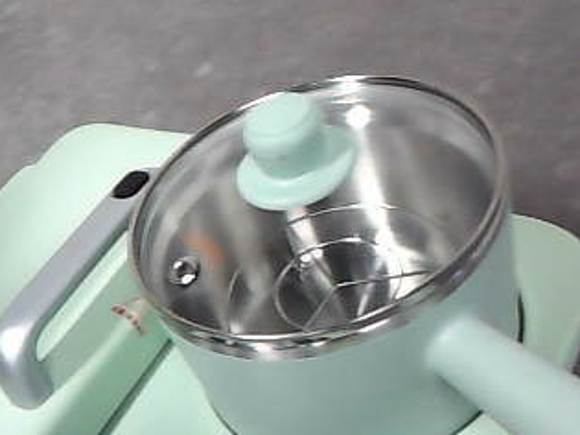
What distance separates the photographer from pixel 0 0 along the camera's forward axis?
100.7 centimetres

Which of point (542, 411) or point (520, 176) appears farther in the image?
point (520, 176)

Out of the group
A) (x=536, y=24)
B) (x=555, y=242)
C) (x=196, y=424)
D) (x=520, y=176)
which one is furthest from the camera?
(x=536, y=24)

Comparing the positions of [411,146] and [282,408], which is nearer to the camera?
[282,408]

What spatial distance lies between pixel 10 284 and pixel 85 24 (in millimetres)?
498

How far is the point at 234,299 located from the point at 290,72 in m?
0.386

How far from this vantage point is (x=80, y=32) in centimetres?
87.4

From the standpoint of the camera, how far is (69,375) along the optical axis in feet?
1.259

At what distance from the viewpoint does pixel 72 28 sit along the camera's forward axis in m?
0.889

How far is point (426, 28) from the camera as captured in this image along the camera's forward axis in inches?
26.82

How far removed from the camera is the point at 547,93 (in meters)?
0.580

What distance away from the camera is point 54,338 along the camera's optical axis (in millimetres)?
381

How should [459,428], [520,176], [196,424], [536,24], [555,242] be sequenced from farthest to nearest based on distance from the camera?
[536,24] → [520,176] → [555,242] → [196,424] → [459,428]

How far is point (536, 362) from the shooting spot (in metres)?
0.290

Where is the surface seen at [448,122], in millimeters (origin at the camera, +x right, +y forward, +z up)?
(63, 347, 38)

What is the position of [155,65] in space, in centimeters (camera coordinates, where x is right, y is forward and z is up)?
(-12.4, 77.4, 14.0)

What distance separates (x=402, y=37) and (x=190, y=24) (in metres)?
0.227

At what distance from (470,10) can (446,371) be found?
44.0 centimetres

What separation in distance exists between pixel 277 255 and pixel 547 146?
26.0 cm

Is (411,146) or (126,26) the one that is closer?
(411,146)

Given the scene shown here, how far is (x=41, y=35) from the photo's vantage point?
89.6cm

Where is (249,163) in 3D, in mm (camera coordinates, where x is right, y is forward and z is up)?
(-16, 330, 21)

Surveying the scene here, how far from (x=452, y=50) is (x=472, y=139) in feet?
1.086
